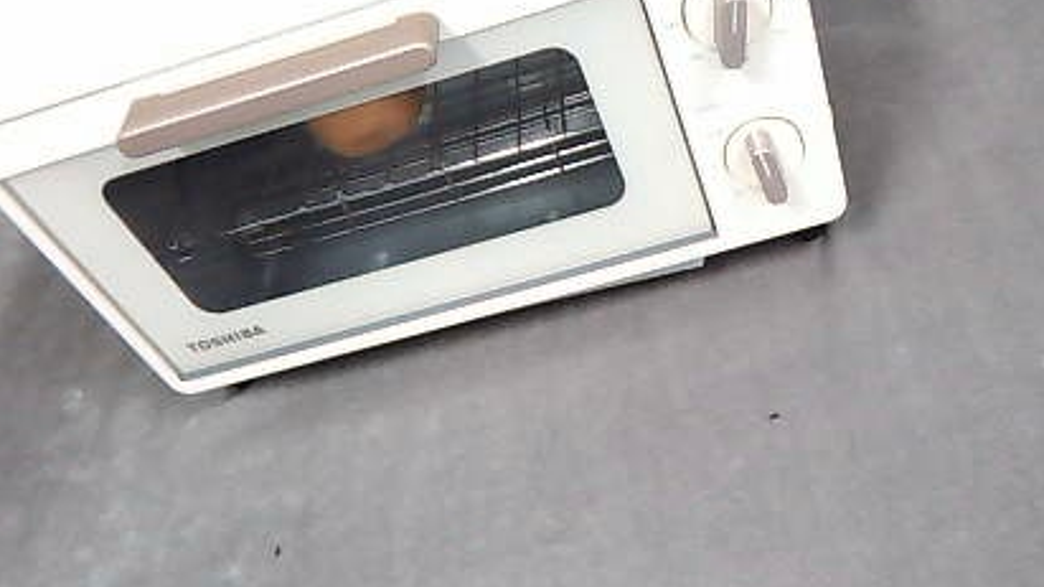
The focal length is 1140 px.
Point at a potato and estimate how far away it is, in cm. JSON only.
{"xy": [364, 125], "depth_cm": 49.7}
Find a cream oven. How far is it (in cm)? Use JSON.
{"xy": [407, 151], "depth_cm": 50.9}
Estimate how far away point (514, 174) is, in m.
0.524
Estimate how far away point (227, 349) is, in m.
0.584
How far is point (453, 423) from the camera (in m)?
0.573
